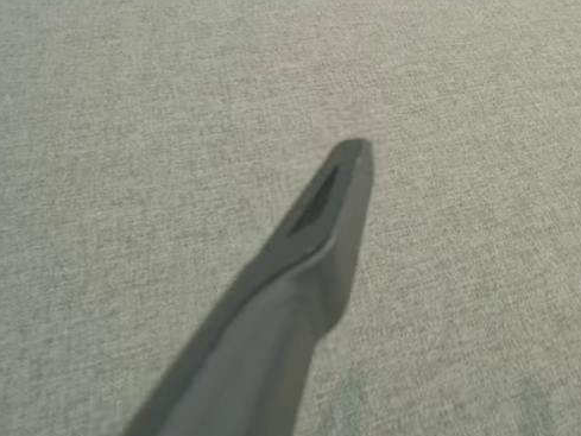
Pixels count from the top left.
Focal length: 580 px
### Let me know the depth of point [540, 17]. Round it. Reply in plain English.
Point [540, 17] appears at a camera distance of 25 cm.

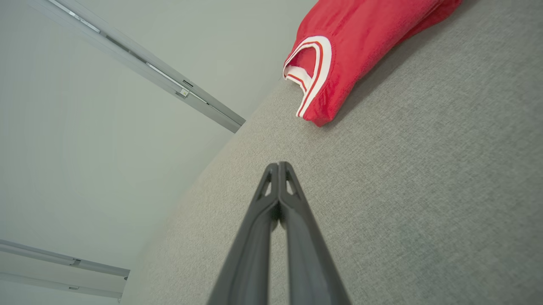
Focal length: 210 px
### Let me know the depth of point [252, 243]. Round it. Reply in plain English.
Point [252, 243] appears at a camera distance of 6 cm.

